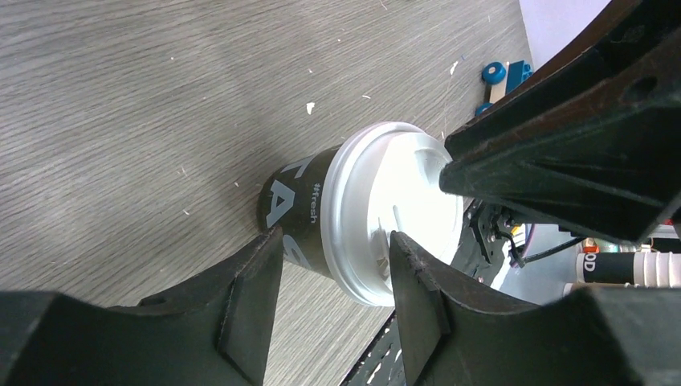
Guess how far the surface at 413,340 is from the lens. Answer: 9.6 cm, roughly.
I want to know how far the surface at 451,269 is from the camera. Answer: The camera is 9.8 cm from the surface at 451,269.
Now determine: the surface at 248,318 or the surface at 137,273, which is farther from the camera? Answer: Farther: the surface at 137,273
Estimate depth: the surface at 450,68. Answer: About 40.4 cm from the camera.
Find the distance between the surface at 466,51 and the camera. Answer: Its depth is about 43.3 cm.
Along the viewing direction, how far away is the surface at 469,74? Answer: Close to 43.5 cm.
